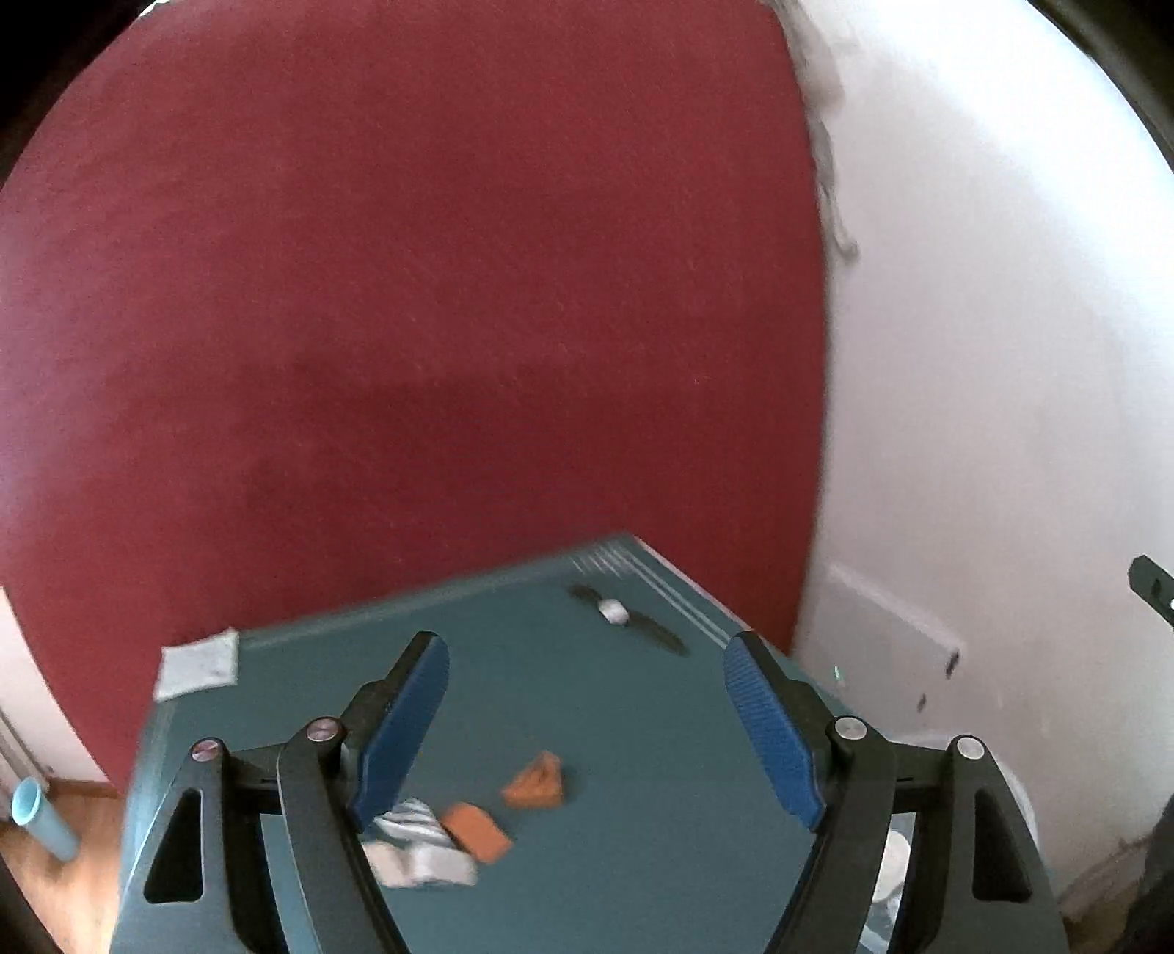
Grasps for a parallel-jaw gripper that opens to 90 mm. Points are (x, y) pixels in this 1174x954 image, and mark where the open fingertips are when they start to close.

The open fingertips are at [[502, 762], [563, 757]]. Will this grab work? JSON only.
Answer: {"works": false, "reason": "slips"}

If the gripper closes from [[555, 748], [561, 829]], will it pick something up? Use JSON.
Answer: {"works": true}

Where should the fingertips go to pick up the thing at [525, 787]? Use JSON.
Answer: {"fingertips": [[494, 791], [579, 791]]}

